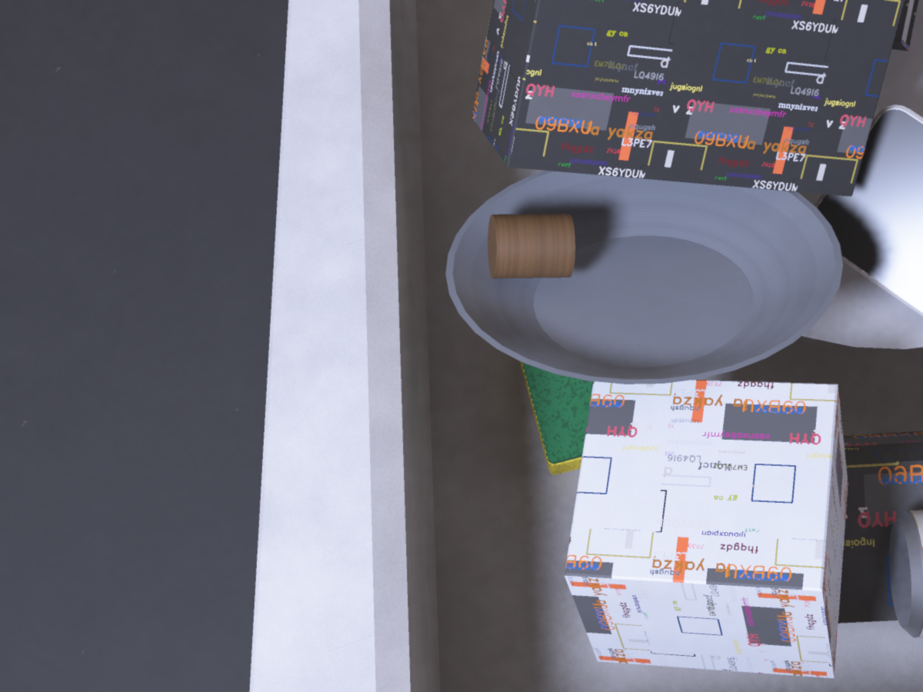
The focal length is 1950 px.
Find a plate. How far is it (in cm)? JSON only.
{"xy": [651, 277], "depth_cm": 85.5}
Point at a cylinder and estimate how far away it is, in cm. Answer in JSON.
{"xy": [531, 246], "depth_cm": 82.8}
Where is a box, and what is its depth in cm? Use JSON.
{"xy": [711, 526], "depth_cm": 74.3}
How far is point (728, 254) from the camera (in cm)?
86.4
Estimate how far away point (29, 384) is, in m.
1.796
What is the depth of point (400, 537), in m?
0.771
